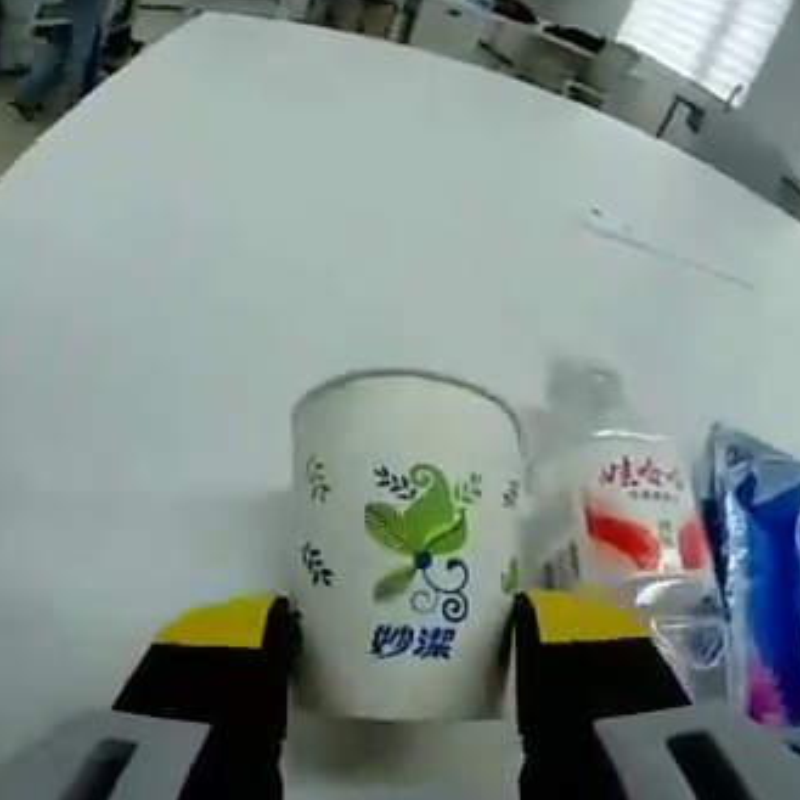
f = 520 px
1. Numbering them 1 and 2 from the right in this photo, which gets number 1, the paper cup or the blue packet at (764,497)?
The blue packet
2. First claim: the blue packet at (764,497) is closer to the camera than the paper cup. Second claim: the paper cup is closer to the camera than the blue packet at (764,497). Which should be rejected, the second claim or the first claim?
The first claim
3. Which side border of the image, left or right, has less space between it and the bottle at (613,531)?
Right
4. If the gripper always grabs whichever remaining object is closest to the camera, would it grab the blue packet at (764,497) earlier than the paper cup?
No
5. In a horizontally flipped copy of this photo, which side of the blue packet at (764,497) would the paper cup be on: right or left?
Right
